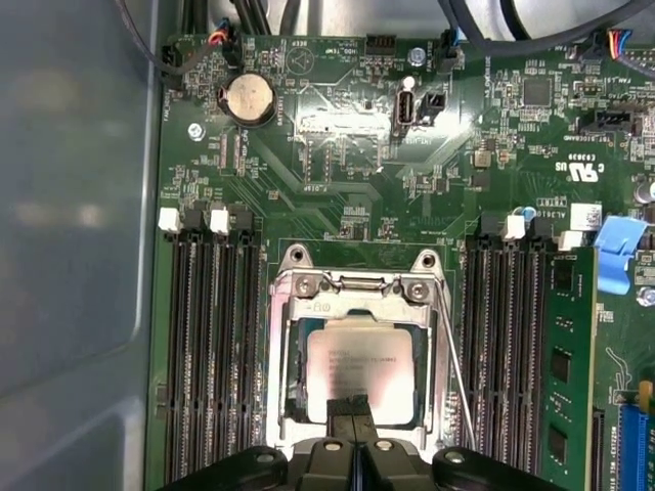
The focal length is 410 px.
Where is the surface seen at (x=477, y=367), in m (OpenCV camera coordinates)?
(0.063, 0.049, 0.168)

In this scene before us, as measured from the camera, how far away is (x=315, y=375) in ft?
0.540

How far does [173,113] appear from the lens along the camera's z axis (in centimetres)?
17.8

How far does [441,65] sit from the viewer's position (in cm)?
16.8

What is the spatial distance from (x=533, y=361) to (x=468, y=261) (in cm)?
4.9

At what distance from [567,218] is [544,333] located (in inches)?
1.97

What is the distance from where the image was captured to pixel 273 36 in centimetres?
17.7

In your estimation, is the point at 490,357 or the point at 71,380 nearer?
the point at 71,380

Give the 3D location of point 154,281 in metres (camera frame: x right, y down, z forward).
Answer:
(-0.074, 0.014, 0.174)

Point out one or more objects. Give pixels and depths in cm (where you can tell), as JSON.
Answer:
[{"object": "thin wire locking lever", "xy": [452, 359]}, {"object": "cpu cover", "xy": [353, 304], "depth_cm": 16.7}]

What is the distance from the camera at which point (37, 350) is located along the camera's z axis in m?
0.113

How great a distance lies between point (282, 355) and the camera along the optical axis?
0.560ft

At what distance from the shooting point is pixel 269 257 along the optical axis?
0.175 meters

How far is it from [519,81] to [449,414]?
0.475 ft

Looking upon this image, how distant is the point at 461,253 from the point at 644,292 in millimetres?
78

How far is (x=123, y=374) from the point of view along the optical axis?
0.159 m

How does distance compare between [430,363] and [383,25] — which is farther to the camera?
[383,25]
